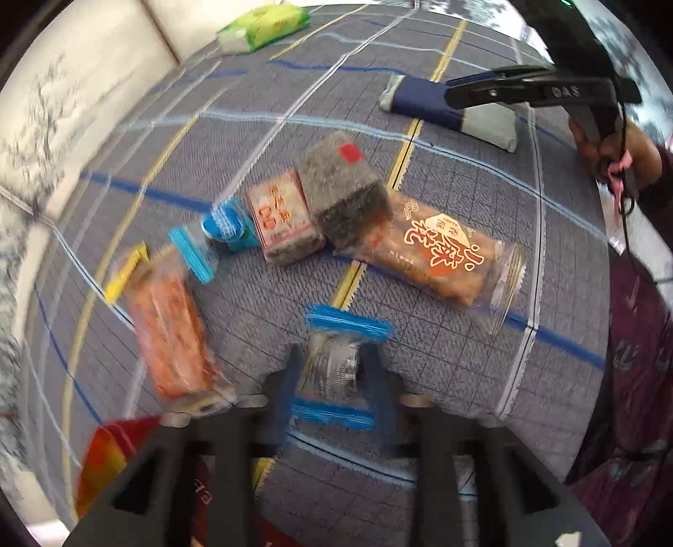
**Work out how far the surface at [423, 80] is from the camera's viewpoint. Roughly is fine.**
Somewhere near 17 cm.

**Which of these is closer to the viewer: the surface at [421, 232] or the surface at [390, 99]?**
I'd say the surface at [421, 232].

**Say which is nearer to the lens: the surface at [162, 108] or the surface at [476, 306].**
The surface at [476, 306], I think.

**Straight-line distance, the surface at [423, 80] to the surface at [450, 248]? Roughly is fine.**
Estimated: 17 cm.

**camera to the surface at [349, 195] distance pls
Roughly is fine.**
Its depth is about 11 cm.

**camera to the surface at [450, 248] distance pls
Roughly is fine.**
Close to 12 cm.

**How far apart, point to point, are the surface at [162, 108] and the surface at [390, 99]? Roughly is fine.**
My estimate is 32 cm.

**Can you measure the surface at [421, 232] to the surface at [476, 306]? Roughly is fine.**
I get 5 cm.

